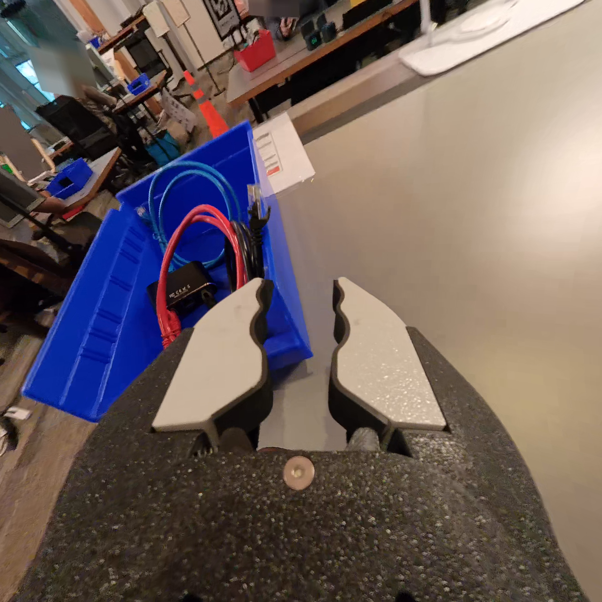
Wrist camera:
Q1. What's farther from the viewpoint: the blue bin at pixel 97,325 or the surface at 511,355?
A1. the blue bin at pixel 97,325

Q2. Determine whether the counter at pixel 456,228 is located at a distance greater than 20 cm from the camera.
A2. yes

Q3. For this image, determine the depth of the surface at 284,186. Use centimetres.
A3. 39.7 cm

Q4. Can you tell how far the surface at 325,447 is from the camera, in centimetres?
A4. 18.8 cm

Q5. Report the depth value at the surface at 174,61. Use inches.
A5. 186.1 in

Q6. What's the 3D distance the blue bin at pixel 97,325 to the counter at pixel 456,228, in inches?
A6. 14.3 in

